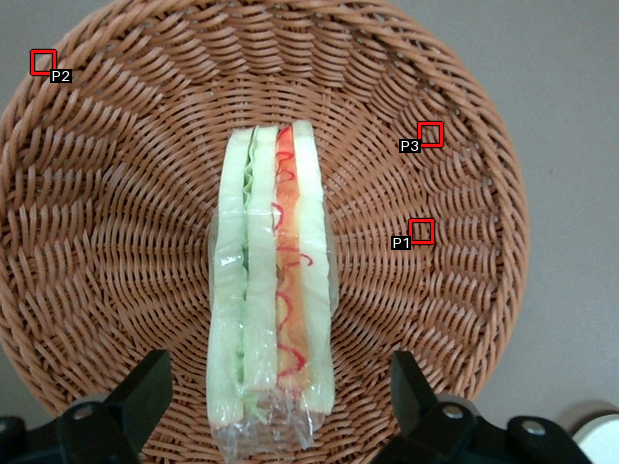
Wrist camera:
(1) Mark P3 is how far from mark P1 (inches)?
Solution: Approx. 2.5 in
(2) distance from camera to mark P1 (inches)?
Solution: Approx. 9.6 in
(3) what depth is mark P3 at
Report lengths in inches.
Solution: Approx. 8.4 in
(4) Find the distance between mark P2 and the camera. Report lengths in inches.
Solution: Approx. 6.9 in
